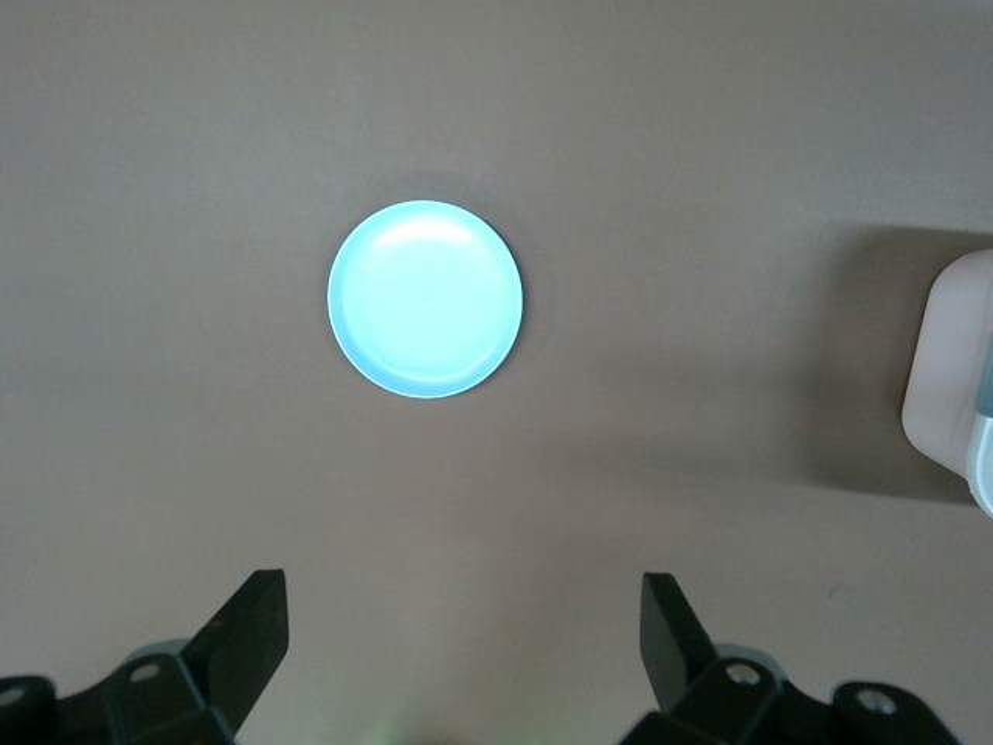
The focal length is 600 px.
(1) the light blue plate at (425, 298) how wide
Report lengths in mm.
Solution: roughly 186 mm
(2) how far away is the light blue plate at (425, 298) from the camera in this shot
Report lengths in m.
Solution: 0.579 m from the camera.
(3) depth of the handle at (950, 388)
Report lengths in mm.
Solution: Roughly 492 mm from the viewpoint.
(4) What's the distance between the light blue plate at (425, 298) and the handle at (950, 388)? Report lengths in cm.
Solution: Roughly 46.0 cm in a straight line.
